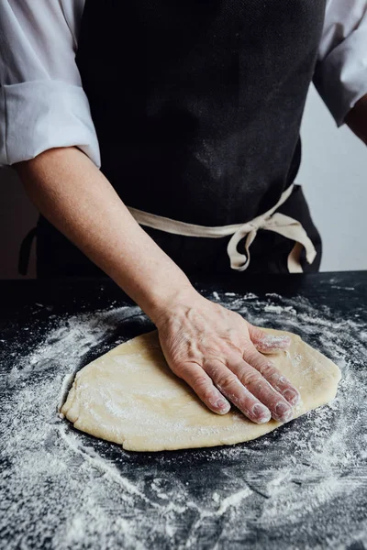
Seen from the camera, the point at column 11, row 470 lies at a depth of 784 mm.
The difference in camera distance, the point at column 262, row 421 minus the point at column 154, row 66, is -169 mm.
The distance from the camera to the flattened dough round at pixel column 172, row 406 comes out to 866 mm.
